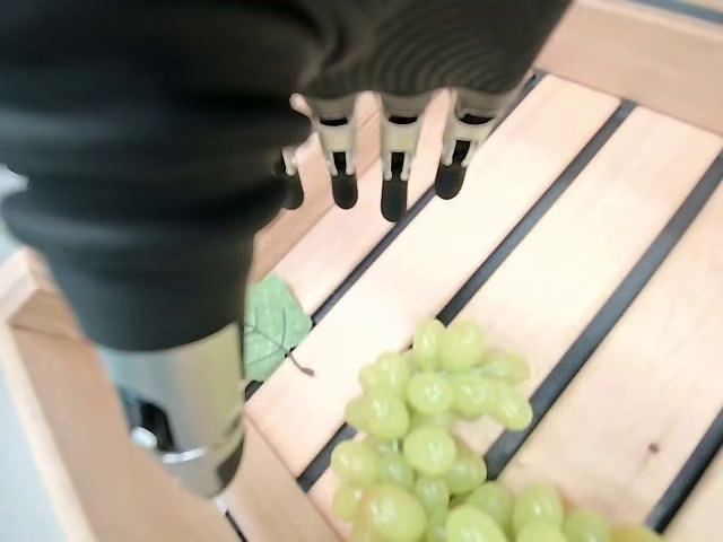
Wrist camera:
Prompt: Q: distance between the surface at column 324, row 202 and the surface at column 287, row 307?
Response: Looks like 3.6 inches.

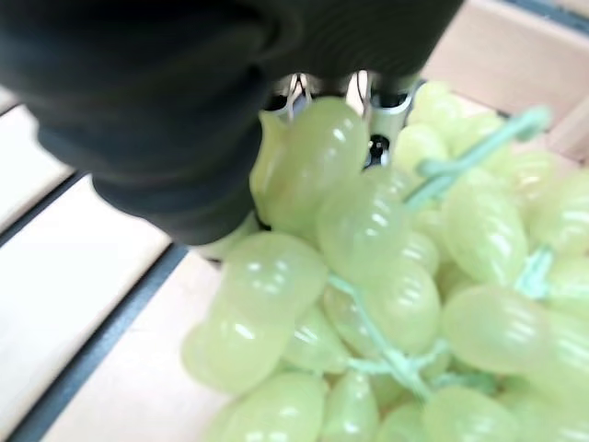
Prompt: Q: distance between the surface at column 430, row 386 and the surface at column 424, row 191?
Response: Looks like 2.6 inches.

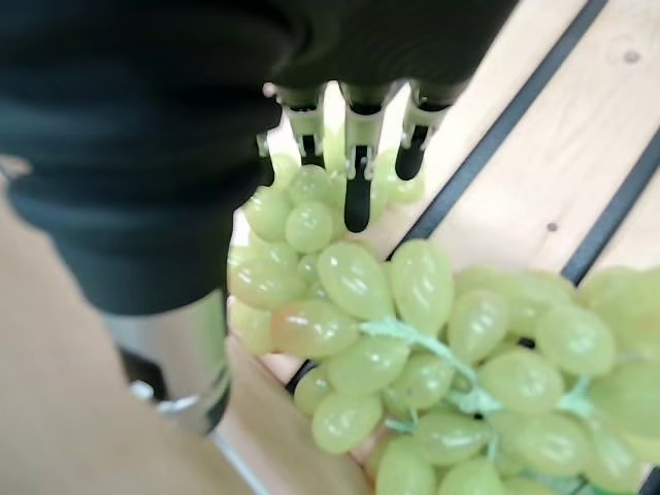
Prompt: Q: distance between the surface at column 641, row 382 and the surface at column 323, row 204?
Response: Looks like 5.5 inches.

